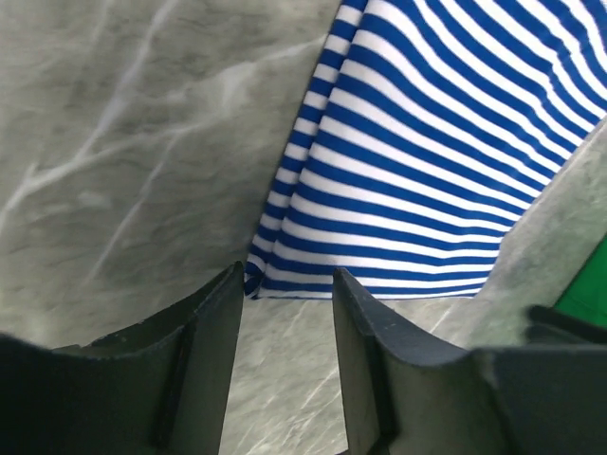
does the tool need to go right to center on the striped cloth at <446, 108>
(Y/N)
Y
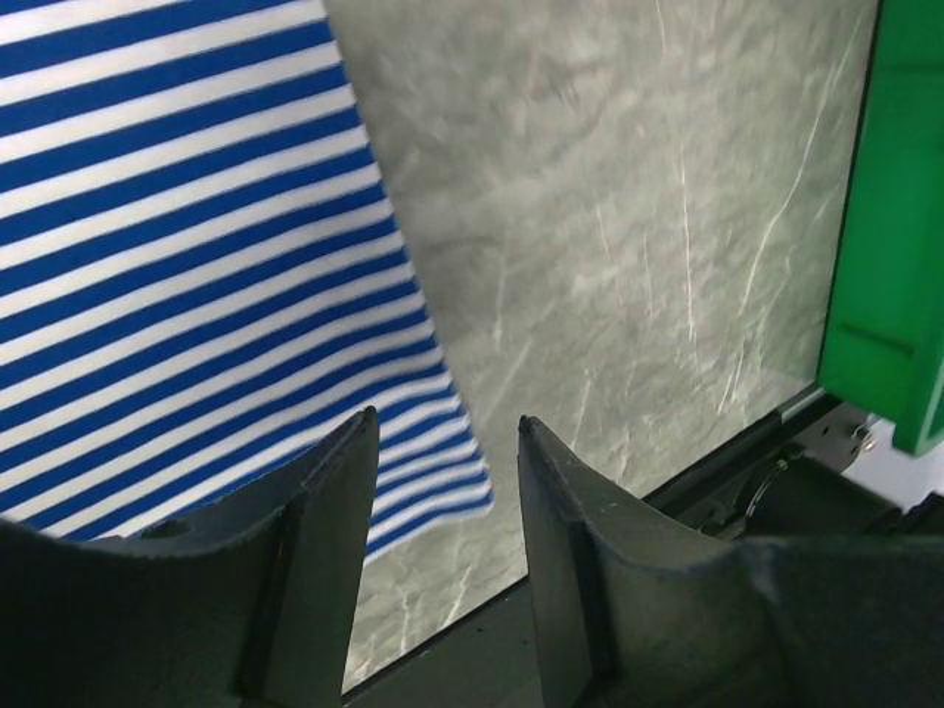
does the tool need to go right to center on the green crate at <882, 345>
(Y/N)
Y
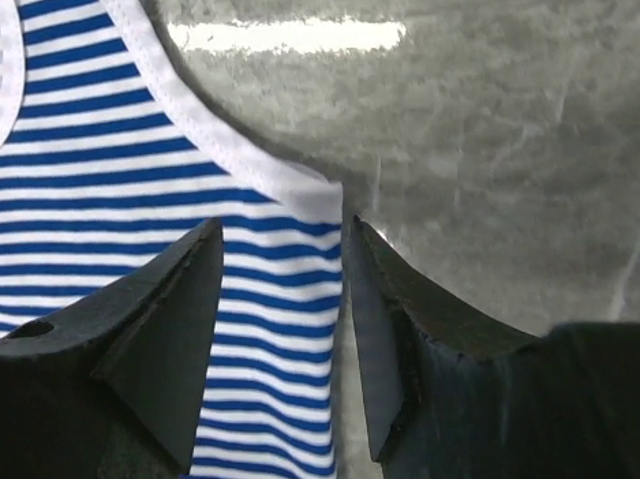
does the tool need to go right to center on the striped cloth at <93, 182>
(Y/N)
N
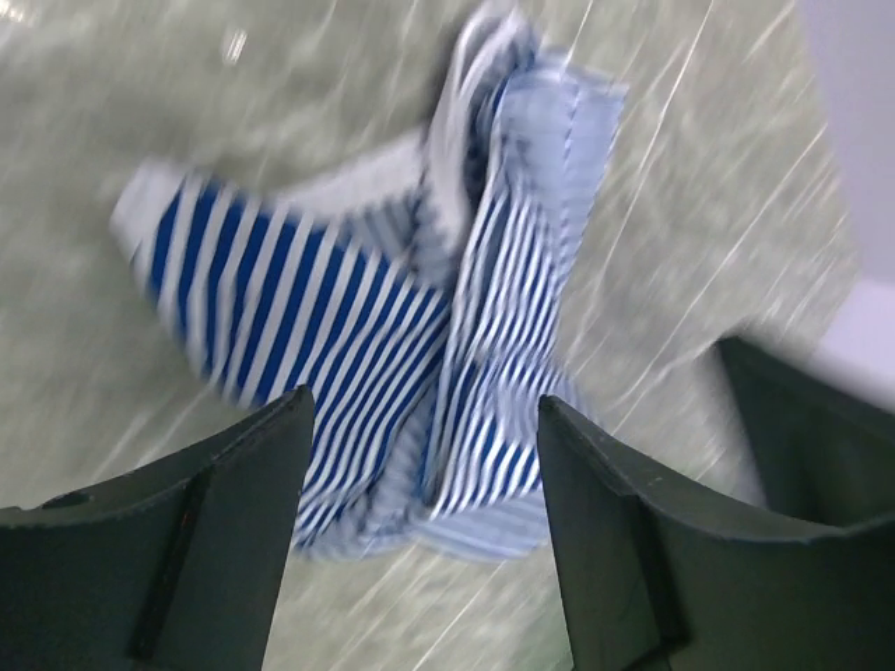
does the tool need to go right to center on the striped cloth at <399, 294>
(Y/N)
N
